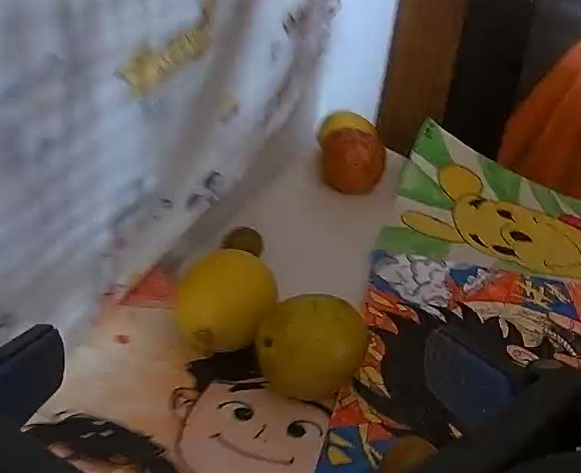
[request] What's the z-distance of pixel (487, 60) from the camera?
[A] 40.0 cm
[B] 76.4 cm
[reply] B
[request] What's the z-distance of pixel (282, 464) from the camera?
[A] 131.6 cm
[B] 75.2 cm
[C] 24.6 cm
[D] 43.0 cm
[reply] C
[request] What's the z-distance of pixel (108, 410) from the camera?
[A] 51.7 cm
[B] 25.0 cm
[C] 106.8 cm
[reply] B
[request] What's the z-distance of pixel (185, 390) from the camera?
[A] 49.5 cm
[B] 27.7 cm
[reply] B
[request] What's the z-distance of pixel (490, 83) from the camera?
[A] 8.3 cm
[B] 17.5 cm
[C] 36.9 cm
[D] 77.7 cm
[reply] D
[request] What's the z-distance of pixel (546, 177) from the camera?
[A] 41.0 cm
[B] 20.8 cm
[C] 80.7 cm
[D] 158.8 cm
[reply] C
